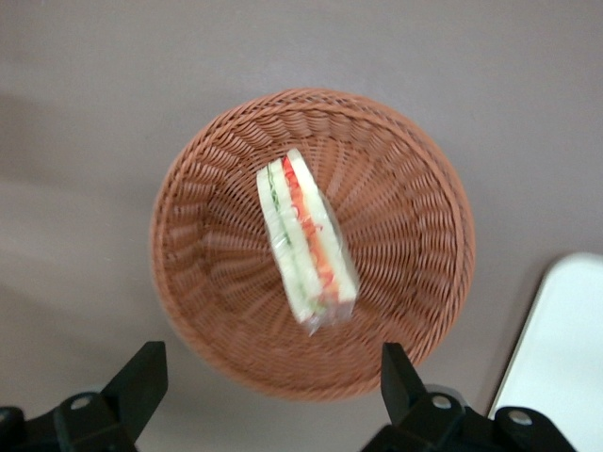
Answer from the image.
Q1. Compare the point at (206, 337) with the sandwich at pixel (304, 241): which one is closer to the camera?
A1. sandwich at pixel (304, 241)

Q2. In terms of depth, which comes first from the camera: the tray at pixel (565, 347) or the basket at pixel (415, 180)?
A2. basket

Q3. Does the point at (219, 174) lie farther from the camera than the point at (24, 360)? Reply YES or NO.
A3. NO.

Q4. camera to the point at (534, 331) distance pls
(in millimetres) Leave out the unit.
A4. 390

